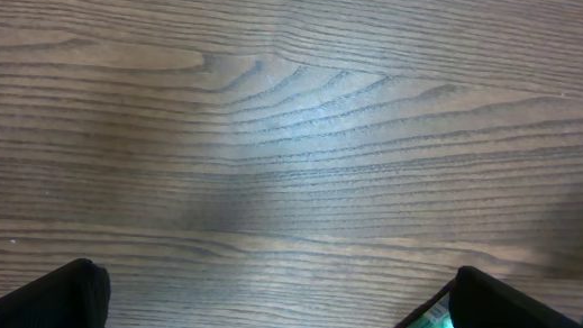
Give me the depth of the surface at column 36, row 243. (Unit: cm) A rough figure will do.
24
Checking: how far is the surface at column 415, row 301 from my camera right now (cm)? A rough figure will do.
29
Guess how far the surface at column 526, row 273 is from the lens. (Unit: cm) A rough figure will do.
30
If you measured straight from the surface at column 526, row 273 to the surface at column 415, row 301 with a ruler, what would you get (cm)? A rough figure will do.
10
